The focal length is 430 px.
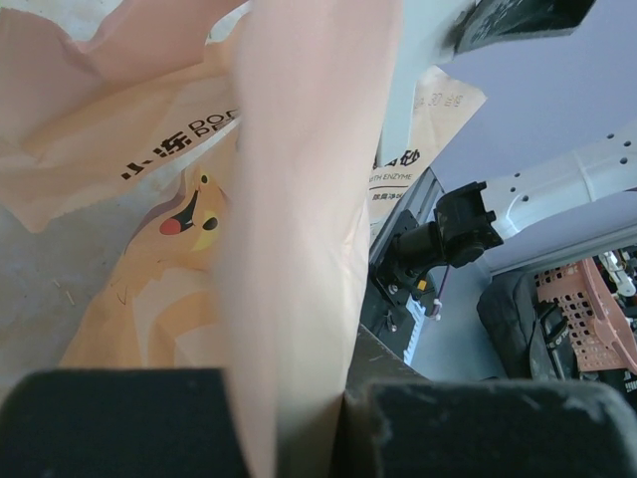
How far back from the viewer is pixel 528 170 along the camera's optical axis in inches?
20.05

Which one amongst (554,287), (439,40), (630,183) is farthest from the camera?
(554,287)

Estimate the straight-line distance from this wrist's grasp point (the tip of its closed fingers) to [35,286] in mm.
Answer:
208

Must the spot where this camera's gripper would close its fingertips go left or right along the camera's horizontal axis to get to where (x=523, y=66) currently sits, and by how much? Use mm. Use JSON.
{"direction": "right", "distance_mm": 350}

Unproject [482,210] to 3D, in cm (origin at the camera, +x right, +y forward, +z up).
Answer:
(19.9, 52.1, 3.5)

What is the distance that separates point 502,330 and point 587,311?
0.827ft

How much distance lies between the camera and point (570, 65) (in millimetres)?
703

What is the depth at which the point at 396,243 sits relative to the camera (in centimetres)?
61.5

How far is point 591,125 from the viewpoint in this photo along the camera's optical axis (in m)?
0.736

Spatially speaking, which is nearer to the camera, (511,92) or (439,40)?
(439,40)

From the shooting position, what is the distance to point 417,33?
0.536 ft

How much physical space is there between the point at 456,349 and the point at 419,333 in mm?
105

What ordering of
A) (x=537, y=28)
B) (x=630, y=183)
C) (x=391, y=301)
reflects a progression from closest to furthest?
(x=537, y=28)
(x=630, y=183)
(x=391, y=301)

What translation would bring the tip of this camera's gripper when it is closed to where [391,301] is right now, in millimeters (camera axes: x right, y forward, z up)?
(93, 408, -61)

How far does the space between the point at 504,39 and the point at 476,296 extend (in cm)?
67.5

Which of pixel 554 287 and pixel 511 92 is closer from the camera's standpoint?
pixel 511 92

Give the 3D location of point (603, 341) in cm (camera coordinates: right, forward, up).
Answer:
(57.7, 85.5, -20.6)

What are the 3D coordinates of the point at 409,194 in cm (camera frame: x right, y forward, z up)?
(16.0, 75.6, 7.8)

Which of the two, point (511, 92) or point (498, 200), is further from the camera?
point (511, 92)

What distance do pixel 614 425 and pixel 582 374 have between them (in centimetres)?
106.3

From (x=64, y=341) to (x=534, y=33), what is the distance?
0.308 meters

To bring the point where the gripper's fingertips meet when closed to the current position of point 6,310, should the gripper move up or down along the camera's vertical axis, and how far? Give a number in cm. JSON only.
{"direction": "down", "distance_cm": 2.2}

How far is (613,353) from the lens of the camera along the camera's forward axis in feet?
2.813

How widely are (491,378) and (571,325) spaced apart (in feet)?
0.937

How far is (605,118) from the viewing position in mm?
722

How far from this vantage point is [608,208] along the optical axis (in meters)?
0.777

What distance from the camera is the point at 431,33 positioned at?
0.167 m
